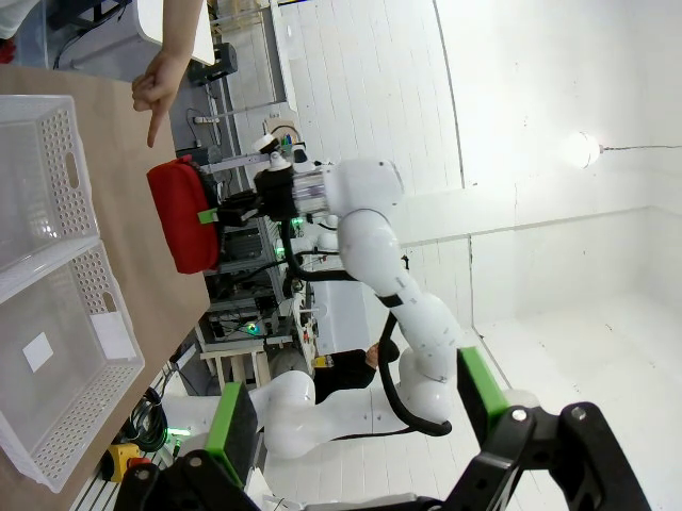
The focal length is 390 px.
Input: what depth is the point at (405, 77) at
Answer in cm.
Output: I'd estimate 373.7 centimeters.
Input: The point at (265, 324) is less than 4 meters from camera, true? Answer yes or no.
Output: yes
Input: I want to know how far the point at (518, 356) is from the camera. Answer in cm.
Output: Its depth is about 384.4 centimeters.
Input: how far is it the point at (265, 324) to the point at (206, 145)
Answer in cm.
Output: It comes to 182.9 centimeters.
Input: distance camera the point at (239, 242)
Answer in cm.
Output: It's 254.3 centimeters away.
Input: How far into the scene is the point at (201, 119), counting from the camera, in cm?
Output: The camera is 308.3 centimeters from the point at (201, 119).
